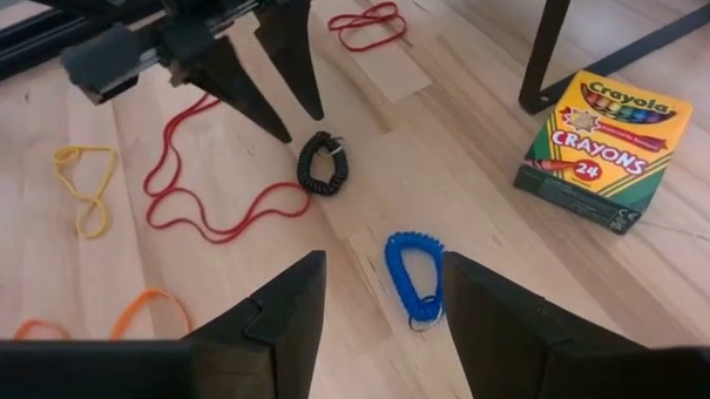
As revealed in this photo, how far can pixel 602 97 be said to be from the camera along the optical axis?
25.7cm

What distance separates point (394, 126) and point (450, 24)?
13.5cm

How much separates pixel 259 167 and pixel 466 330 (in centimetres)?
24.9

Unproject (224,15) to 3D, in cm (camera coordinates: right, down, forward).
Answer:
(-7.6, -10.6, 22.0)

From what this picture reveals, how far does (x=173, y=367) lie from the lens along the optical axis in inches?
1.33

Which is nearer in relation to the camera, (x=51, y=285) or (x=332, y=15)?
(x=51, y=285)

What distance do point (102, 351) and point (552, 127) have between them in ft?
0.891

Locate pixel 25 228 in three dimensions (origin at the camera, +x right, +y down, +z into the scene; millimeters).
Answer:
(-278, 24, 317)

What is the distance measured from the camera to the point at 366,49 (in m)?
0.362

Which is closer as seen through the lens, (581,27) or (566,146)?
(566,146)

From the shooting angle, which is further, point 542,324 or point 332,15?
point 332,15

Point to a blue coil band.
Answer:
(416, 278)

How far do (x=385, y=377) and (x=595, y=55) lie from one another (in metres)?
0.301

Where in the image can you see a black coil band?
(324,163)

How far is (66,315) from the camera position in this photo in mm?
268

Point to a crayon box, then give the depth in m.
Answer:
(604, 133), 0.241 m

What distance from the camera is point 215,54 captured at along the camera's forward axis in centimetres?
20.7

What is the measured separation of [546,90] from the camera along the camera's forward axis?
0.298m

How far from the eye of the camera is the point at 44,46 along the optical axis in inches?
17.17

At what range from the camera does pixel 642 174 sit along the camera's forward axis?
0.728ft
